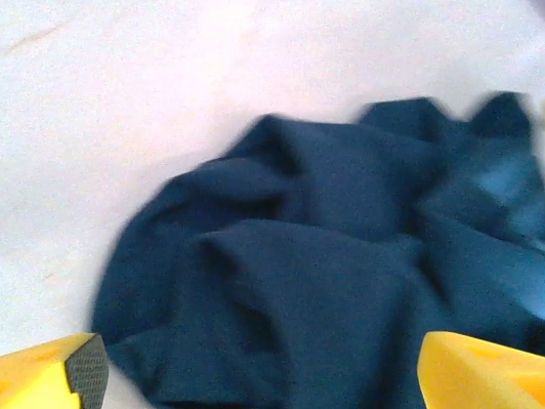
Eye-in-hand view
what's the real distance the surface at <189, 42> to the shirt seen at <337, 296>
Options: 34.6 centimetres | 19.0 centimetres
19.0 centimetres
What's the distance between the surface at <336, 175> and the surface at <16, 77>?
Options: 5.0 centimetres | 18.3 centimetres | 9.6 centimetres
18.3 centimetres
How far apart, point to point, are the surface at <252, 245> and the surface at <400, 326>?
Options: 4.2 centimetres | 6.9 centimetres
6.9 centimetres
